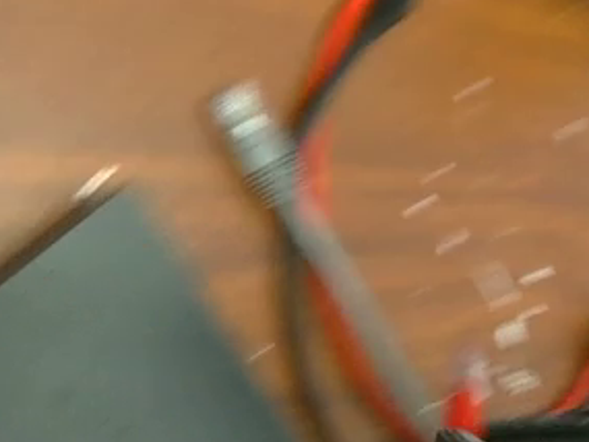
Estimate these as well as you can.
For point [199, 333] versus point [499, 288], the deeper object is point [499, 288].
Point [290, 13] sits 0.311 m from the camera.
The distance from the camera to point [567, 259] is 0.417 m.
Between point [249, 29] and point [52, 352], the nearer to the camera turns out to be point [52, 352].
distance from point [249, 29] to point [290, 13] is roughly 0.022 m
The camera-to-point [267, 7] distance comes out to 0.305 m.
